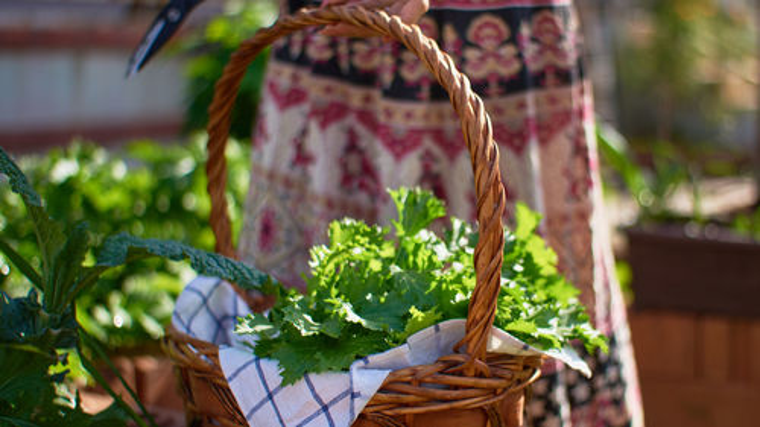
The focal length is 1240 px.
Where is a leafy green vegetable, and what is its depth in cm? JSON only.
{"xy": [412, 289], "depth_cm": 110.5}
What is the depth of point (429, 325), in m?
1.08
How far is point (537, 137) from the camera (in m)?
1.28
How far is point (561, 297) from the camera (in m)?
1.16
